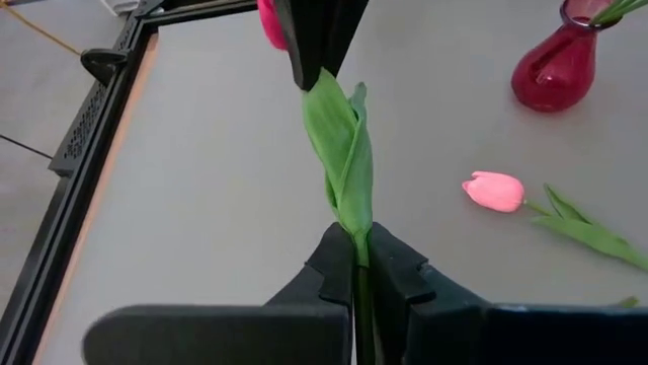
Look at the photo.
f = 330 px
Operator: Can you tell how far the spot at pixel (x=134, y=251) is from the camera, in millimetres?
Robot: 354 millimetres or so.
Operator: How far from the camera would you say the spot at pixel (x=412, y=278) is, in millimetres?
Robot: Somewhere near 68 millimetres.
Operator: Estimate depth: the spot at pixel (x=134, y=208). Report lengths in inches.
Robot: The depth is 14.9 inches.
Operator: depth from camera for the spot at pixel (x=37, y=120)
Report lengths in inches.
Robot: Somewhere near 70.4 inches.
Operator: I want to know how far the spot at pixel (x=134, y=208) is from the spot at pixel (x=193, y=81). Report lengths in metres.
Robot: It's about 0.185 metres.
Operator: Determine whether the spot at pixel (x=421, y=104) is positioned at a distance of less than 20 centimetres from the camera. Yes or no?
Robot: No
